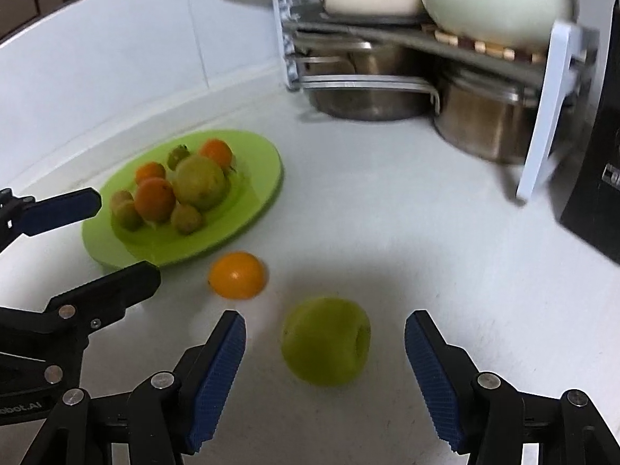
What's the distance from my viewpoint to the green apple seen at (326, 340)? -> 14.8cm
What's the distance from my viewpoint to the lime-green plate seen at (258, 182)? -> 30.2cm
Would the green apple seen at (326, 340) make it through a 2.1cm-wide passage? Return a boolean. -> false
